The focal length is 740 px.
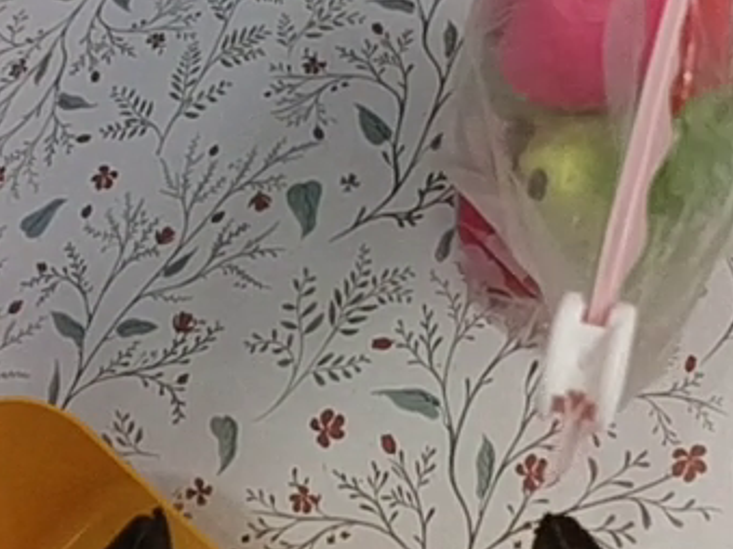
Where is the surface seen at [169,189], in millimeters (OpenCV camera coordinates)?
(-111, -47, 406)

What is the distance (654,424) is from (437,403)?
0.102m

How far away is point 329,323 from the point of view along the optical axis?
363 mm

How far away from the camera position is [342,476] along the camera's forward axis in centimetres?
33.1

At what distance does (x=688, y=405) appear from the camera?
0.324 m

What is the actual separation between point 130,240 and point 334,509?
7.21 inches

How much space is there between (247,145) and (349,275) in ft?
0.335

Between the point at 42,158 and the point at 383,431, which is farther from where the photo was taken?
the point at 42,158

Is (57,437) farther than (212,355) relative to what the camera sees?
No

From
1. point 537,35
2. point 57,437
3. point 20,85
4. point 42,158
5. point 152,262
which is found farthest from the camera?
point 20,85

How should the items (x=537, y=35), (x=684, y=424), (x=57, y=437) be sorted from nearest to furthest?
(x=537, y=35) < (x=57, y=437) < (x=684, y=424)

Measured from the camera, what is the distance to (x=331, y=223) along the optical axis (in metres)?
0.385

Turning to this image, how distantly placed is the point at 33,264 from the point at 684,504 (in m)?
0.363

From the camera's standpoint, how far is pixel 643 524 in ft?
1.002

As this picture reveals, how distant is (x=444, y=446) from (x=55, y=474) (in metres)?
0.172

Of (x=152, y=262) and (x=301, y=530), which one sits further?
(x=152, y=262)

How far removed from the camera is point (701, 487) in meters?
0.308

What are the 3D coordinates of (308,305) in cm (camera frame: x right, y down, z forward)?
(-2.9, 1.6, 36.8)

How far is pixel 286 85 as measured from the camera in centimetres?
42.7

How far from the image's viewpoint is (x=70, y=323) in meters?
0.378

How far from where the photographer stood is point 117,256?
0.392 meters

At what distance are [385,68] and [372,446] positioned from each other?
8.67 inches

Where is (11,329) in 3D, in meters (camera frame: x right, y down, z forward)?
(-0.197, 0.035, 0.380)
